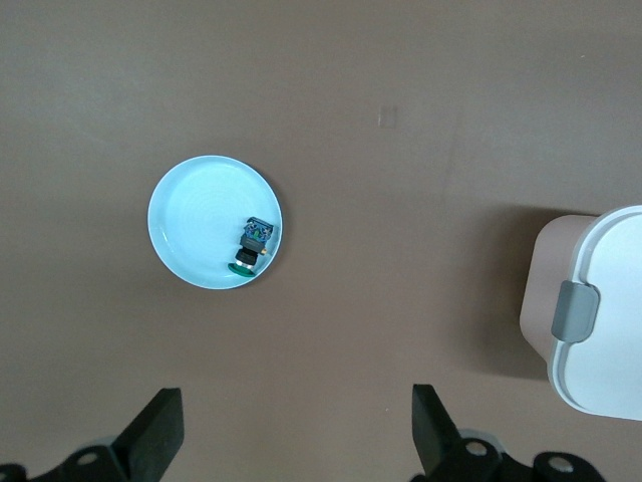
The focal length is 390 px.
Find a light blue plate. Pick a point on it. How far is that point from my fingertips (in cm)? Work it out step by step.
Where the fingertips would meet: pixel (300, 392), depth: about 16.4 cm
Light blue plate: pixel (204, 201), depth: about 54.1 cm
Ahead = object depth - fingertip depth = 54.1 - 16.4 = 37.7 cm
Right of the fingertips: about -15.7 cm
Down from the fingertips: about -12.3 cm
Total distance = sqrt(ahead^2 + right^2 + down^2) = sqrt(37.7^2 + (-15.7)^2 + (-12.3)^2) = 42.7 cm
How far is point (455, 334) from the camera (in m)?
0.57
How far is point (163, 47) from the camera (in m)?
0.51
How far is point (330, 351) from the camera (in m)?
0.58
